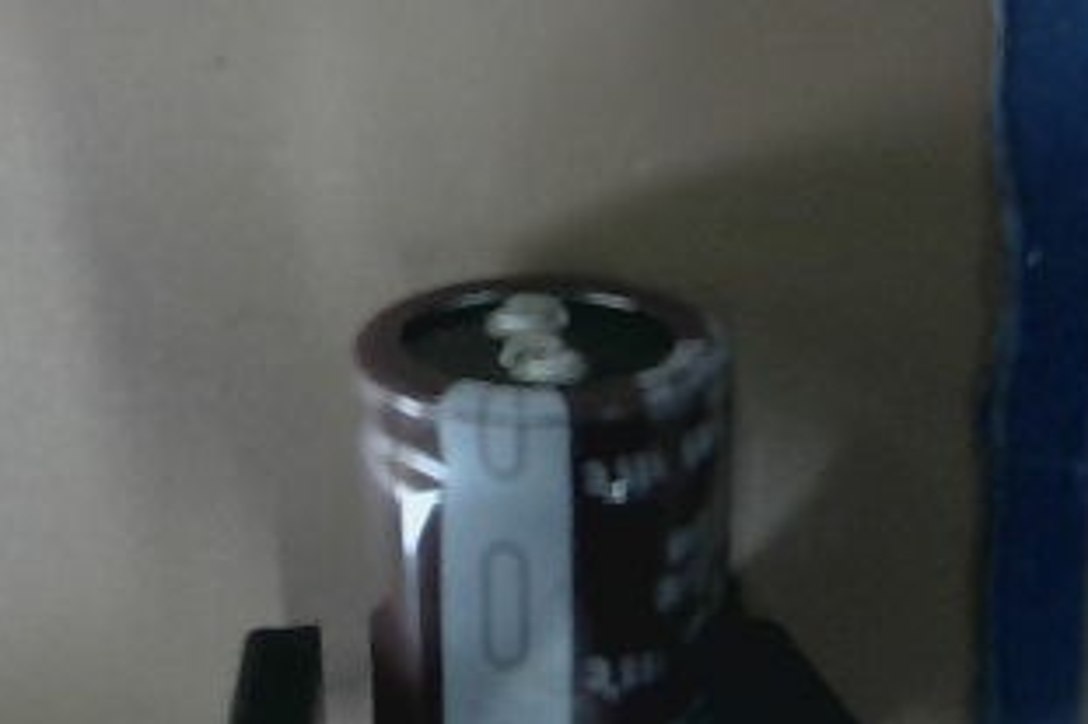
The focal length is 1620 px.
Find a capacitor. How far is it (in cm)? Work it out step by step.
Location: (544, 417)
Opposite edges: (372, 627), (711, 627)
Size in pixels = 711 - 372 = 339 px
True size ≈ 2.7 cm
Distance from the camera = focal length · true size / size in pixels = 1620 · 2.7 / 339 = 12.9 cm
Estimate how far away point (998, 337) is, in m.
0.136
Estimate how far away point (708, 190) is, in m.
0.139
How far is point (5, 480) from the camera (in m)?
0.165
